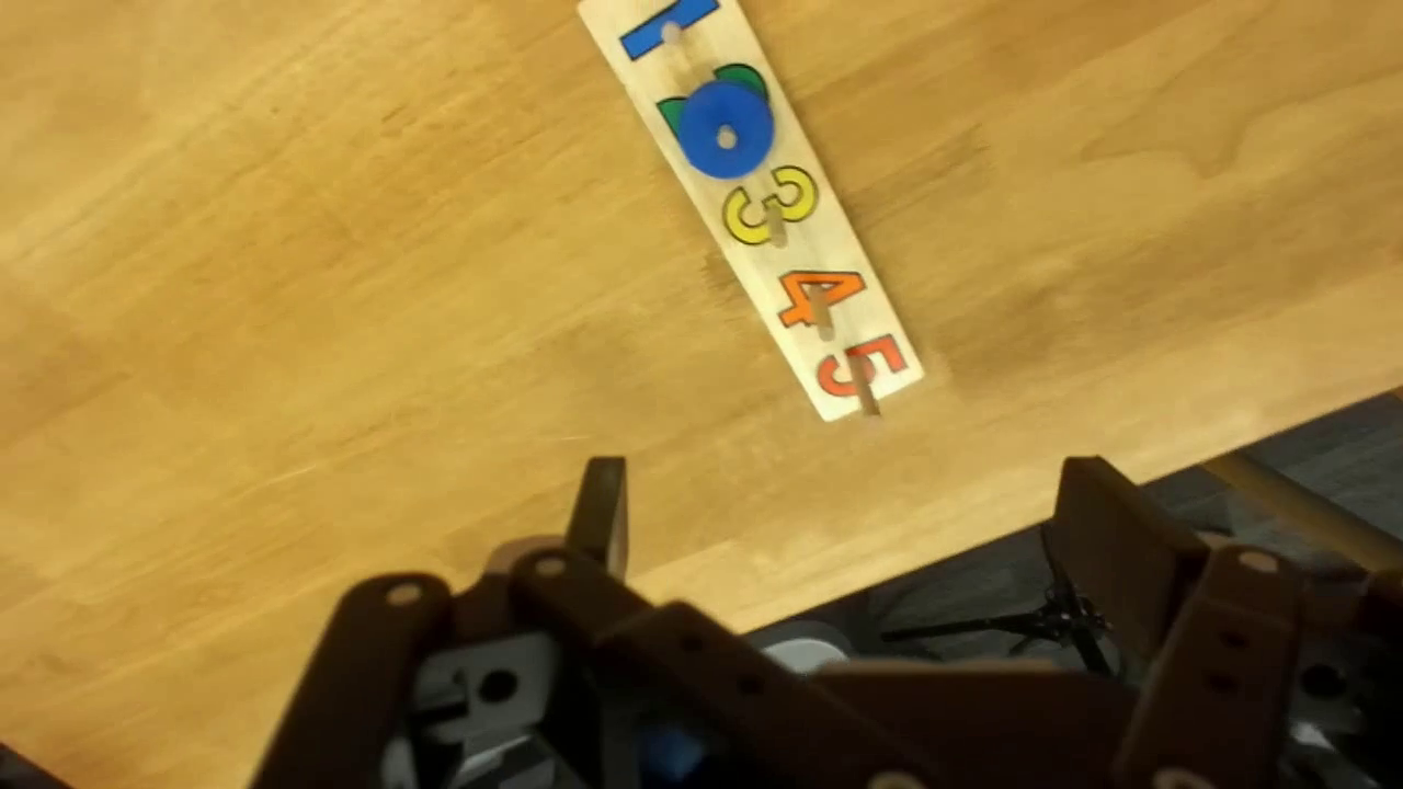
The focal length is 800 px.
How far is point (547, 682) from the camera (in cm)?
11.4
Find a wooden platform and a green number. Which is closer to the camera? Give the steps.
Wooden platform: at (810, 256), depth: about 35.3 cm
Green number: at (744, 76), depth: about 31.3 cm
Compare the depths: 31.3 < 35.3
Answer: green number
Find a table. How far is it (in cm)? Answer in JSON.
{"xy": [328, 274], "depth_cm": 36.7}
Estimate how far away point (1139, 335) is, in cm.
38.6
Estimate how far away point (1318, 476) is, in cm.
137.3
